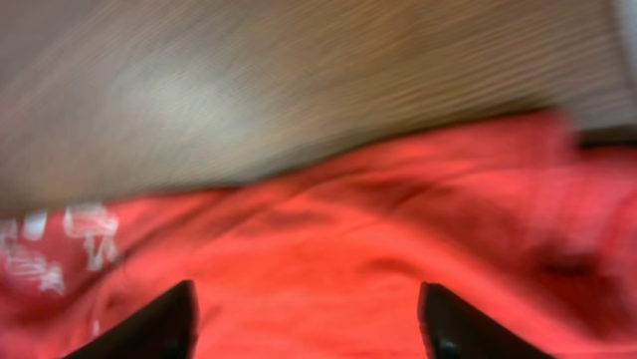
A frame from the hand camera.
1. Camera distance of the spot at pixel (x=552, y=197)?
0.168 m
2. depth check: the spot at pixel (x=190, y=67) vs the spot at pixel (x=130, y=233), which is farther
The spot at pixel (x=130, y=233)
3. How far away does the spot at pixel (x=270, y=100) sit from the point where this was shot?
0.190 m
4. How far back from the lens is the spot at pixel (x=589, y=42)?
0.138 m
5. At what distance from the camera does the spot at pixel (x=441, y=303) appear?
0.083 m
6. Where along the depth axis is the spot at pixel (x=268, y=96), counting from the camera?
0.189 m
